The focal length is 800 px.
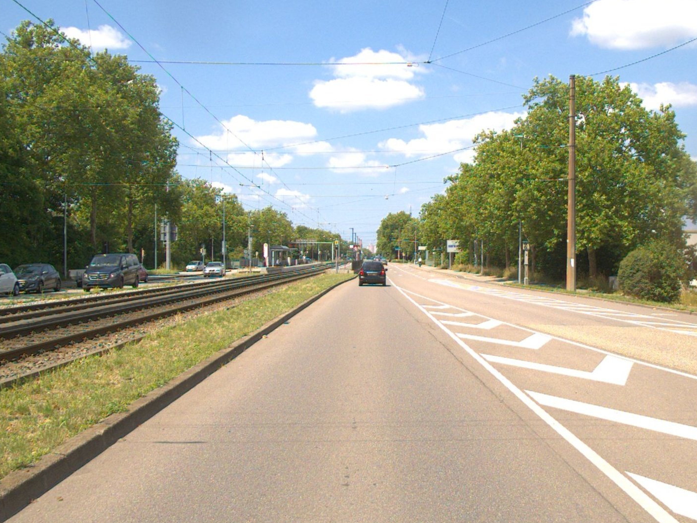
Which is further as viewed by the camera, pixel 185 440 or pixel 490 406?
pixel 490 406

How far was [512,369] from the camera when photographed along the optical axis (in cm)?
1169

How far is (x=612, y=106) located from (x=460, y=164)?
18.5 m

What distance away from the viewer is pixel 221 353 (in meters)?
12.1

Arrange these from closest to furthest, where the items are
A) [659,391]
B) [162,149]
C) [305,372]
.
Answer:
[659,391], [305,372], [162,149]

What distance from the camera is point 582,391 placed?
9733 mm

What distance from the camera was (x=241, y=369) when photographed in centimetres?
1145

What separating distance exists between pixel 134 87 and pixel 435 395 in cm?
6371

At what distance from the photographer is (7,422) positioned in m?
6.96

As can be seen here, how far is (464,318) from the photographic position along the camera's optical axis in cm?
2238

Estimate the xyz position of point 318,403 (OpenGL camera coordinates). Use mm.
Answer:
(-321, -1479, -8730)

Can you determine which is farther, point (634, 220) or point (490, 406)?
point (634, 220)

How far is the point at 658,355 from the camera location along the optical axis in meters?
13.9

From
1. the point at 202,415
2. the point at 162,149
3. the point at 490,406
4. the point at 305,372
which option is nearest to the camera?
the point at 202,415

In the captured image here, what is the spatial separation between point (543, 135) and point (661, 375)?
45975 millimetres

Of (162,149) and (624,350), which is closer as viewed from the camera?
(624,350)

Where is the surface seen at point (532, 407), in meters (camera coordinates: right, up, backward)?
(2.00, -1.51, -8.55)

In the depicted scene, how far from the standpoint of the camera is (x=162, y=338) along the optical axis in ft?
47.0

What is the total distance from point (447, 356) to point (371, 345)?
208 centimetres

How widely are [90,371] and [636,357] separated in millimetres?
8808

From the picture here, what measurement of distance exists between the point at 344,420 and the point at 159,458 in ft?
6.71

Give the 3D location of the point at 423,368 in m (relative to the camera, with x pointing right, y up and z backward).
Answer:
(1.11, -1.51, -11.73)

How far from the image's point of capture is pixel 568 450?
654cm
